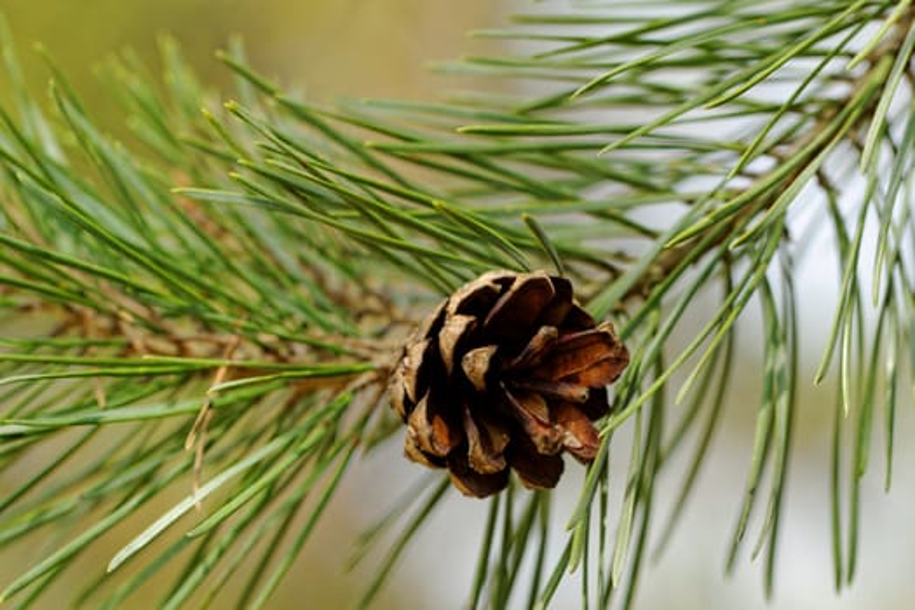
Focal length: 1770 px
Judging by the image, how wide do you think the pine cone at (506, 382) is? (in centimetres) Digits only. 3.9
